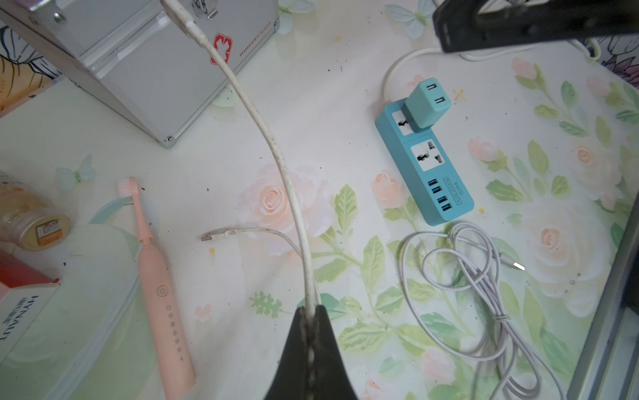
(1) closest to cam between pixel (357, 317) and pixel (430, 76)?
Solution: pixel (357, 317)
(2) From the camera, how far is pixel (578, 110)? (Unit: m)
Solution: 0.371 m
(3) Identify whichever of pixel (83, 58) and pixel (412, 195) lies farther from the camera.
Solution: pixel (412, 195)
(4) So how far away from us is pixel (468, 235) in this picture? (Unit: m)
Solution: 0.295 m
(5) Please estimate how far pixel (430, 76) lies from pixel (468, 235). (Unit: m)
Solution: 0.240 m
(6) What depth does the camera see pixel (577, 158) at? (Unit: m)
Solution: 0.343 m
